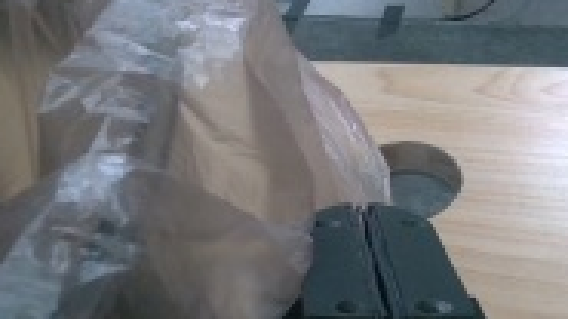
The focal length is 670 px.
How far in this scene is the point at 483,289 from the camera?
23.6 cm

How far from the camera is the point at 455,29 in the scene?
1557mm

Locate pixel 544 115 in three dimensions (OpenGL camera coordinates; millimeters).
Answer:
(118, 20, -301)

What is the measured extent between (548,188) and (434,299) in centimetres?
20.8

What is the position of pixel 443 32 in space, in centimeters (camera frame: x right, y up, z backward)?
(36.9, 29.1, -155.9)

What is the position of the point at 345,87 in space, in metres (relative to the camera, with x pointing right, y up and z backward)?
(0.032, 0.036, -0.346)

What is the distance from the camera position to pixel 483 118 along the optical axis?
30.7 centimetres

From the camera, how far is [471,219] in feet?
0.862

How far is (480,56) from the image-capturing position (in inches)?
57.63

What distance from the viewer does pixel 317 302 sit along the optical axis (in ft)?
0.258

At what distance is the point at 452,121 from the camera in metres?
0.310

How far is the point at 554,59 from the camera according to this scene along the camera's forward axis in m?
1.398

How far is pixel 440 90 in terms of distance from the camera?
0.329 m
